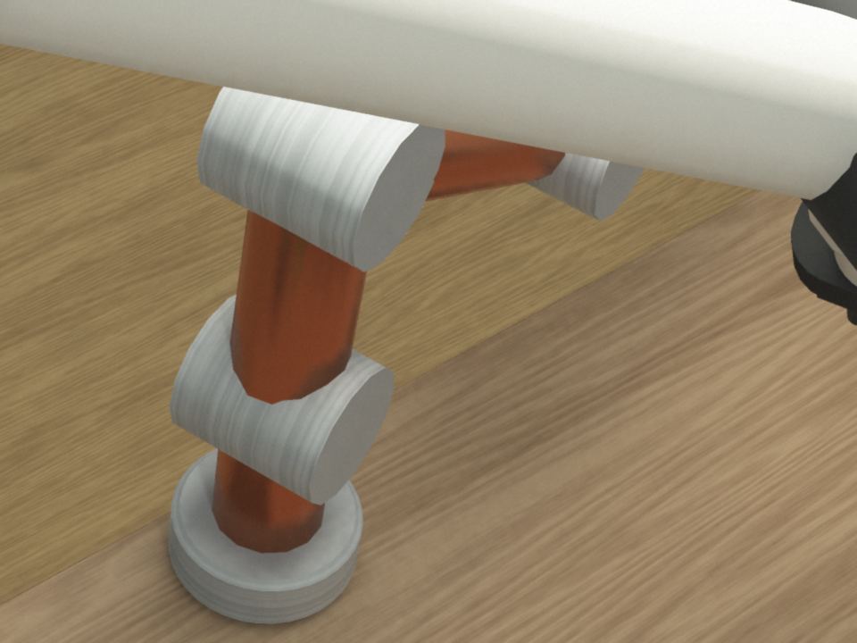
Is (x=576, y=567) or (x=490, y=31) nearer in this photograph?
(x=490, y=31)

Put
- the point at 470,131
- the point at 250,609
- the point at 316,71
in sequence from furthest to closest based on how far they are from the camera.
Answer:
the point at 250,609
the point at 470,131
the point at 316,71

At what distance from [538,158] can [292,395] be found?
0.16 meters

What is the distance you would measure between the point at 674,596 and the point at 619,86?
0.51 m

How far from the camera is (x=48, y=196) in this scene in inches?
90.83

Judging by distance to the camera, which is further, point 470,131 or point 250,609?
point 250,609

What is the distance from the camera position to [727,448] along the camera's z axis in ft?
4.26

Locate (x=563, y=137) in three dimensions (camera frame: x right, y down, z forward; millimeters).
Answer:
(44, -60, 776)

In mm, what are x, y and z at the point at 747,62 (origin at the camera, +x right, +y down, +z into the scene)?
(106, -86, 790)

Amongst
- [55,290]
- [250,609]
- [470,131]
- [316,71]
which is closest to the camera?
[316,71]

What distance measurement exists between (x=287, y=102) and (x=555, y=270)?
4.451 ft

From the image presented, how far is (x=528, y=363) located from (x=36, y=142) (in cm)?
114.2

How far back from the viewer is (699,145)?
2.611ft

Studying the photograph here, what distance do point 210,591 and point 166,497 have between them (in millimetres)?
918

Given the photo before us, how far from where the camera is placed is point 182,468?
210.3cm

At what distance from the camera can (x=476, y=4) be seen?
732mm

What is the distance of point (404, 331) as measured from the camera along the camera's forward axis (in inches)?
88.52

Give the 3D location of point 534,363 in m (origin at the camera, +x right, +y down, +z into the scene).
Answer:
(0.059, 0.023, 1.323)

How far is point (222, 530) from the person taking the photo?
117.1 cm

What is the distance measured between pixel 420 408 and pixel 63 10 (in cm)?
64.1

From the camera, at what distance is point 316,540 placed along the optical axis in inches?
46.31

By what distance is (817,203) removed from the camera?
0.85 metres
